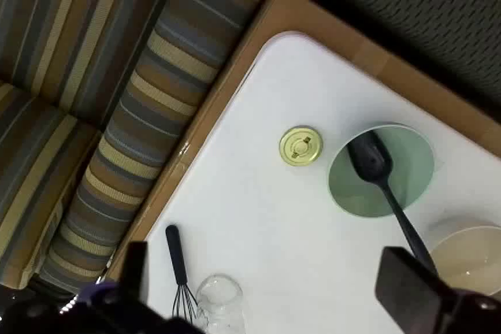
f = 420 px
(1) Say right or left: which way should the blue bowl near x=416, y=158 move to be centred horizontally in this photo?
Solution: left
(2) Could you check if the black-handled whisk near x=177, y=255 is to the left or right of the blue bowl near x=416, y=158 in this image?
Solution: left
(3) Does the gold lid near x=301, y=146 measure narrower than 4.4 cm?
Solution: No
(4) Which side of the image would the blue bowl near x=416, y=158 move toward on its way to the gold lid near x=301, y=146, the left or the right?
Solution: left
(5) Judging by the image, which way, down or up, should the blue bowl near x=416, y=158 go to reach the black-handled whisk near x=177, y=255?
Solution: down
